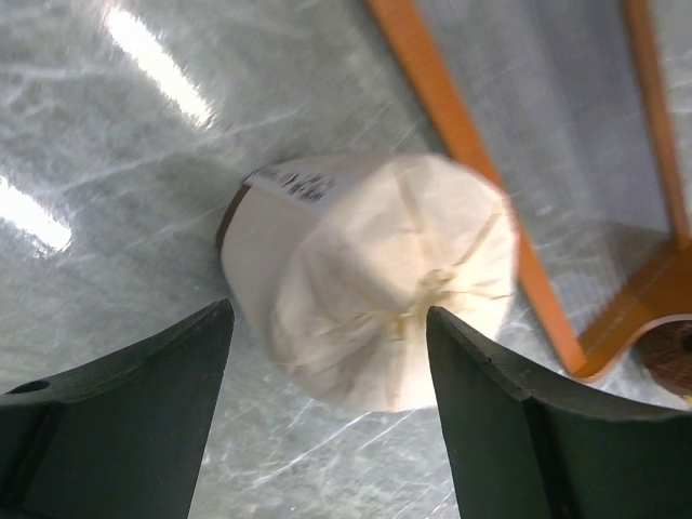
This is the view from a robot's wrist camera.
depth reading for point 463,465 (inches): 4
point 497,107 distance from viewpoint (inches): 12
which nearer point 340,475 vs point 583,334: point 340,475
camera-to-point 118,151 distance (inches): 8
